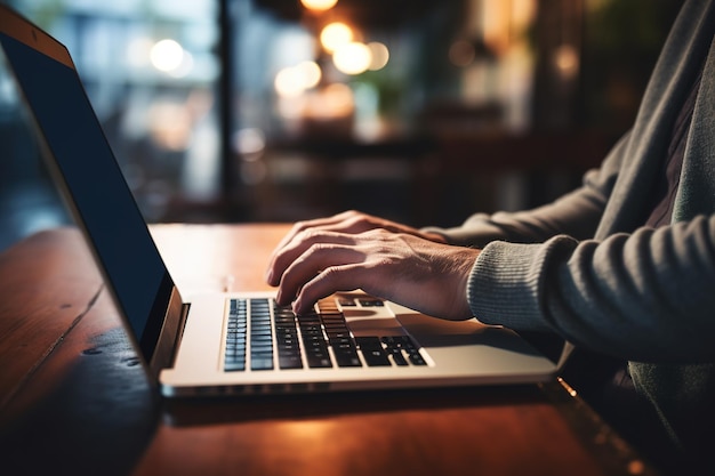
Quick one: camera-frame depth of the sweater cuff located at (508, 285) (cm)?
84.2
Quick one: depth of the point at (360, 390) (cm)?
77.3
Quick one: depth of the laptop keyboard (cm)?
84.7
